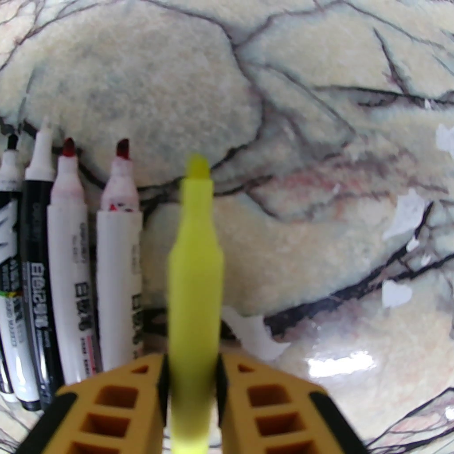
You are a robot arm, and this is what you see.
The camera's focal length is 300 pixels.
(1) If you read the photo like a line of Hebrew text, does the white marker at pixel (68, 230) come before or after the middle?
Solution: After
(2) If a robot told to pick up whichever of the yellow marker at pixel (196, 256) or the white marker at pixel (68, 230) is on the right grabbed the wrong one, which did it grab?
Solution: The white marker
